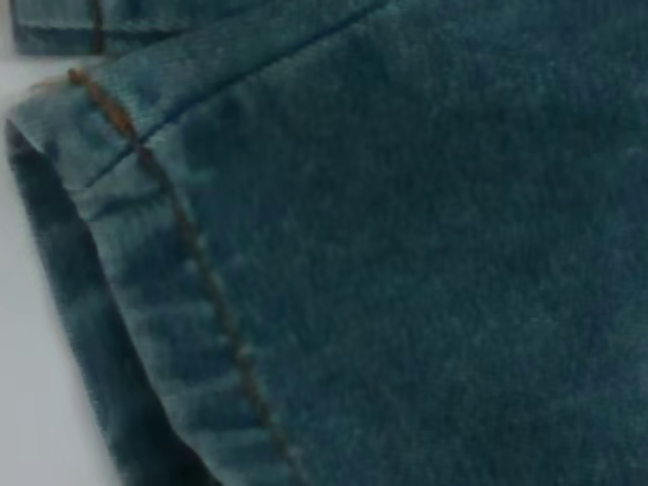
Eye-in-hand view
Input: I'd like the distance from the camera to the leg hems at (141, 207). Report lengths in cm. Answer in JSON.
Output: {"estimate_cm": 20}
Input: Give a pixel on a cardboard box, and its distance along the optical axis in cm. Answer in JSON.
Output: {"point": null, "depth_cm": null}
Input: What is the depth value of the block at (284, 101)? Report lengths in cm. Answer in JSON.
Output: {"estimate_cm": null}
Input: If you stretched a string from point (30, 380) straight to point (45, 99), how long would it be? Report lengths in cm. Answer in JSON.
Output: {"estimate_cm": 5}
